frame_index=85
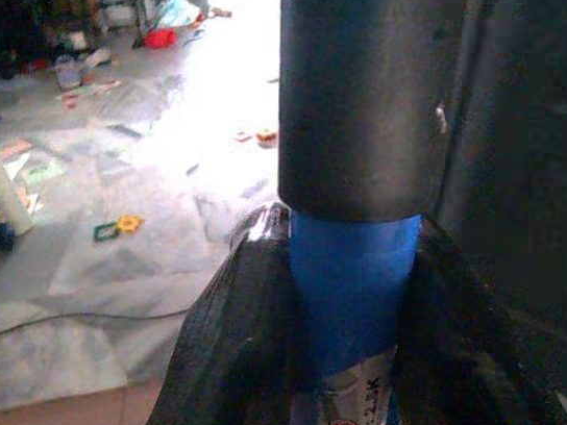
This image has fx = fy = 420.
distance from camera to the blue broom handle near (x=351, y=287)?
66 millimeters
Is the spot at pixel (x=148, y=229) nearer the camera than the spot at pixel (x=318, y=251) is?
no
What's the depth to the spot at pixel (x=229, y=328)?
60 millimeters
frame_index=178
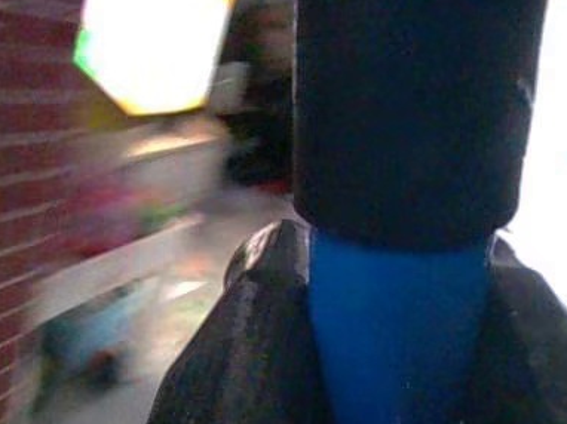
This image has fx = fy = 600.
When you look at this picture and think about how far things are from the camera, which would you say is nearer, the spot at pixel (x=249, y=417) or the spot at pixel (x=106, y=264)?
the spot at pixel (x=249, y=417)
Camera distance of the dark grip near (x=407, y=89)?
57 millimeters
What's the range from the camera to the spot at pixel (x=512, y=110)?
59 millimeters
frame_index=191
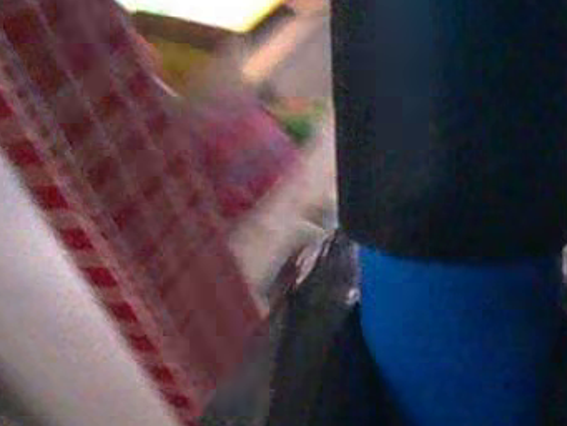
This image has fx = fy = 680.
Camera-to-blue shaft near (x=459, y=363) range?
62 millimeters
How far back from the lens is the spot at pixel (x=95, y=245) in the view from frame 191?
708 millimeters
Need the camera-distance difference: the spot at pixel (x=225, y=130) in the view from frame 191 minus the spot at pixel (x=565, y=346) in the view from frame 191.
967 millimeters
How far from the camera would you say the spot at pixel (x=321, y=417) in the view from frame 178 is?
72 millimeters
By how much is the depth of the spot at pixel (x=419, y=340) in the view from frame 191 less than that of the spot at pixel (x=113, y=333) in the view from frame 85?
1019 millimeters
